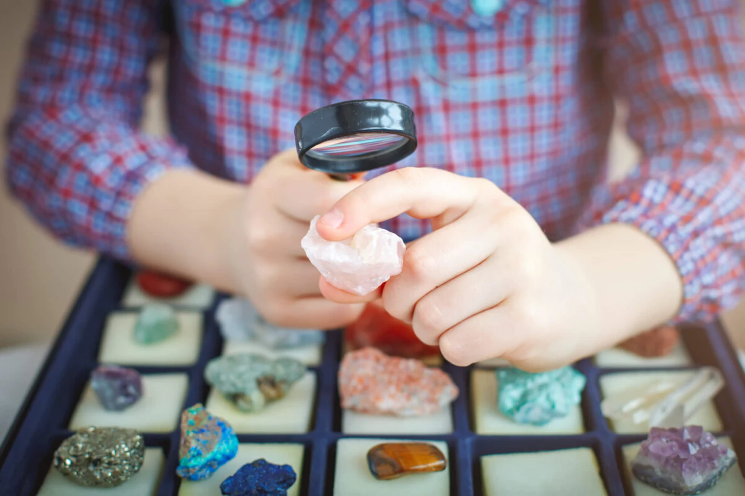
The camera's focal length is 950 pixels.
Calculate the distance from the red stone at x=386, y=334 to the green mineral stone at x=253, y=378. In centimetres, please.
~5.8 cm
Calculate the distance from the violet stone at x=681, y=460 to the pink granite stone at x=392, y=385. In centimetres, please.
~10.5 cm
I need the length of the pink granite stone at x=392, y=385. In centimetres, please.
~4.5 cm
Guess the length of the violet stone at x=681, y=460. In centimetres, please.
~3.5 cm
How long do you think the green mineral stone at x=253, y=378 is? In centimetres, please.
~3.7 cm
